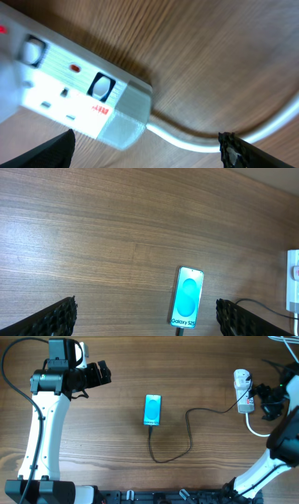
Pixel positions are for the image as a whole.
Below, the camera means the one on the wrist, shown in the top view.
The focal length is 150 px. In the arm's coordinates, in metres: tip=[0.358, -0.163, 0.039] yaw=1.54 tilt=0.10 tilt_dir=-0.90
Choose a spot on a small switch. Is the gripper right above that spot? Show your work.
Small switch: at (101, 87)
Spot straight below the gripper: (151, 107)
Gap right in the image ≈ -0.038 m
Gap up in the image ≈ 0.019 m
Image right, in the arm's axes = (cos(yaw), sin(yaw)) = (cos(1.54), sin(1.54)) = (0.031, 1.000)
Image up, in the arm's axes = (-sin(yaw), cos(yaw)) = (-1.000, 0.031)
Move = gap right × image right + gap up × image up = -0.038 × (0.031, 1.000) + 0.019 × (-1.000, 0.031) = (-0.020, -0.037) m
Target = tip + move = (0.358, -0.163) + (-0.020, -0.037) = (0.338, -0.200) m
Length of the move = √((-0.020)² + (-0.037)²) = 0.042 m
Lined up (within 0.02 m)? 0.042 ≥ 0.02, so no
